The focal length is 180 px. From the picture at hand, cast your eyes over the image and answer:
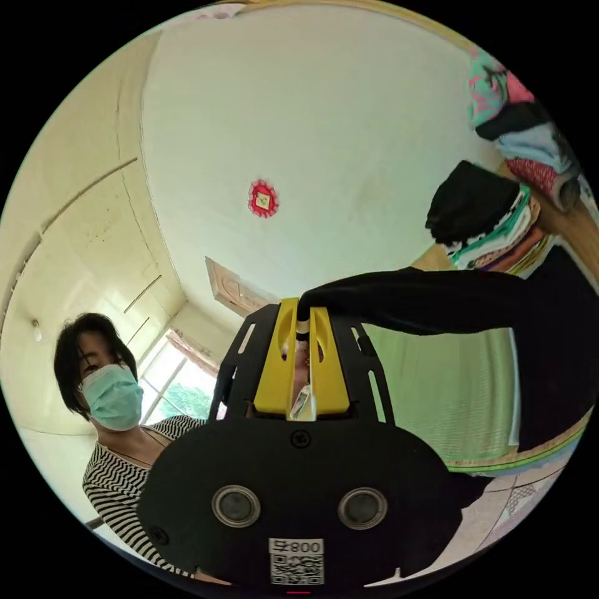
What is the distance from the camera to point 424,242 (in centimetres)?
67.8

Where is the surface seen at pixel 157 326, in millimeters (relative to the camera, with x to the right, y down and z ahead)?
(-2807, 412, 2690)

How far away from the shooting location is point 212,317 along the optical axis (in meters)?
3.101

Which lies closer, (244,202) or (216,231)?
(244,202)

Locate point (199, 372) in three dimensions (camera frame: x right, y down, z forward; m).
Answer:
(-1.940, 1.275, 2.828)

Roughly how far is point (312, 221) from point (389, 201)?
1.285 ft

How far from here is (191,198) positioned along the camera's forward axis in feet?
3.134

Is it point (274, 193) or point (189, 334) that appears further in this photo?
point (189, 334)

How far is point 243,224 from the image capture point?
1.015 metres

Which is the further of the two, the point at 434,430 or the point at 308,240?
the point at 308,240

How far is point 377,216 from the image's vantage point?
696 mm

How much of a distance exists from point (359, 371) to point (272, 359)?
40mm

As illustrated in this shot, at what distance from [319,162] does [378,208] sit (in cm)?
31.7

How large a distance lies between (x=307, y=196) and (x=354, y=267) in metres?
0.477

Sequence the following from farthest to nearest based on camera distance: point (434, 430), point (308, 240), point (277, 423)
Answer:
point (308, 240), point (434, 430), point (277, 423)

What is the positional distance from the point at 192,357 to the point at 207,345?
1.205ft

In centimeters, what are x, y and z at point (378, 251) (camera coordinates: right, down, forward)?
(38.7, -27.3, 84.0)

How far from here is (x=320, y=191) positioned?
69.6 cm

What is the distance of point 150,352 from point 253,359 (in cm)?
414.3

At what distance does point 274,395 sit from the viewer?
0.063 m

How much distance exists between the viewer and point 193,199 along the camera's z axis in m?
0.961

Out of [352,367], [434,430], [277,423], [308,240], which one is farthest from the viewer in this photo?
[308,240]

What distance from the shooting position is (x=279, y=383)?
0.223ft
